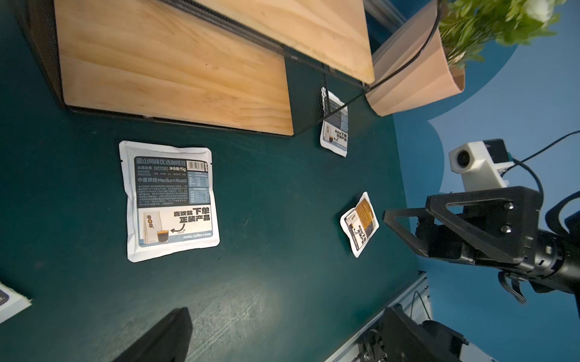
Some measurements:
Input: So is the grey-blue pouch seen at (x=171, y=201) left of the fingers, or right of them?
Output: left
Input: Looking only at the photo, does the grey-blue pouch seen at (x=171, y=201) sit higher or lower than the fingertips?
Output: higher
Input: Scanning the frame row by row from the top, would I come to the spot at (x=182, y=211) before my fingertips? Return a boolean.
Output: true
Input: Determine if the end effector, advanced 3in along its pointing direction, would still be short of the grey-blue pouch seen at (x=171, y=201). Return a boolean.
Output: true
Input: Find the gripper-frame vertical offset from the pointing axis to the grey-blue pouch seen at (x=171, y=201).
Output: 1.2in down
